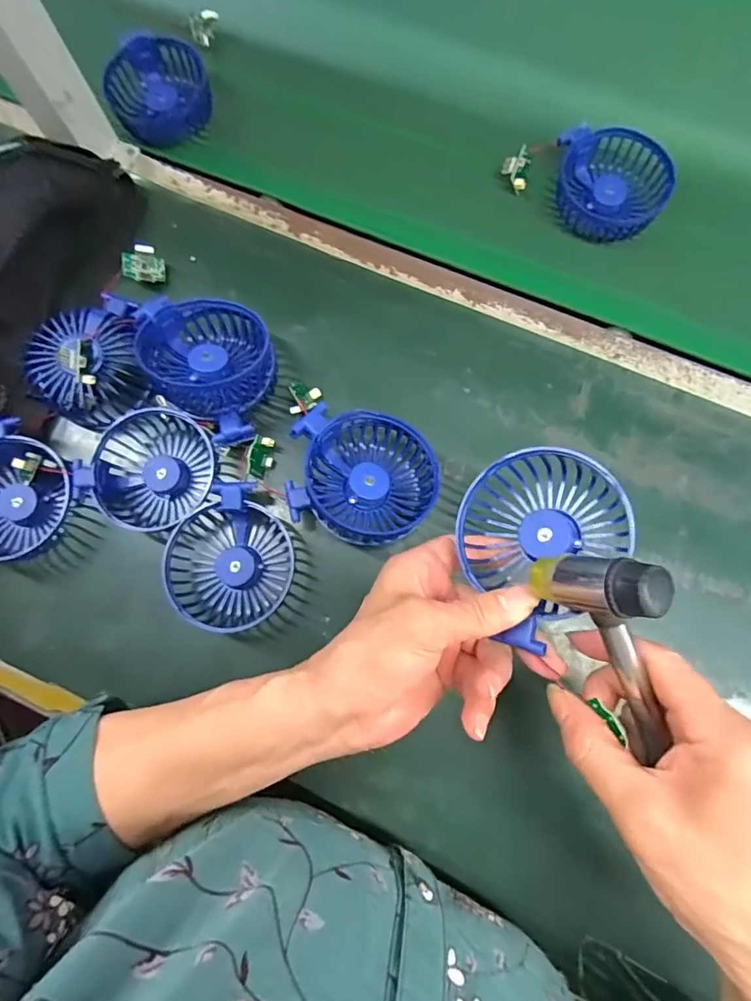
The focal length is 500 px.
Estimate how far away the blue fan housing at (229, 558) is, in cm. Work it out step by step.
Opposite edges: (229, 482), (229, 634)
Real size ≈ 11.0 cm
Size in the image = 634 - 482 = 152 px
Distance from the camera = focal length * real size / size in the image = 500 * 11.0 / 152 = 36.2 cm
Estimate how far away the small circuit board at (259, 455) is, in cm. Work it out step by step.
Opposite edges: (261, 435), (260, 480)
Real size ≈ 3.3 cm
Size in the image = sqrt((261 - 260)^2 + (480 - 435)^2) = 45 px
Distance from the camera = focal length * real size / size in the image = 500 * 3.3 / 45 = 36.7 cm
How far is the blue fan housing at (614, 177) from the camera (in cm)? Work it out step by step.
Opposite edges: (555, 182), (675, 182)
Real size ≈ 9.9 cm
Size in the image = 675 - 555 = 120 px
Distance from the camera = focal length * real size / size in the image = 500 * 9.9 / 120 = 41.2 cm
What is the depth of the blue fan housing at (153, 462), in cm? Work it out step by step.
Opposite edges: (152, 406), (152, 533)
Real size ≈ 9.5 cm
Size in the image = 533 - 406 = 127 px
Distance from the camera = focal length * real size / size in the image = 500 * 9.5 / 127 = 37.4 cm
